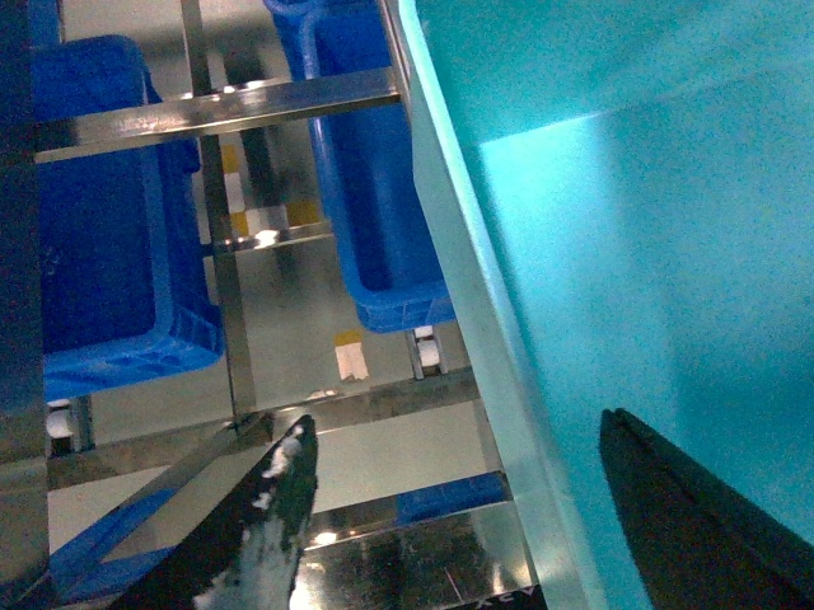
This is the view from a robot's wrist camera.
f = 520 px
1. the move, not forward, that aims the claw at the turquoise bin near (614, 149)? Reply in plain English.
Depth aside, aligning with the turquoise bin near (614, 149) needs a move of 0.078 meters right and 0.020 meters up.
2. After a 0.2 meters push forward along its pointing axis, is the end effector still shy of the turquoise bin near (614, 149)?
Nope.
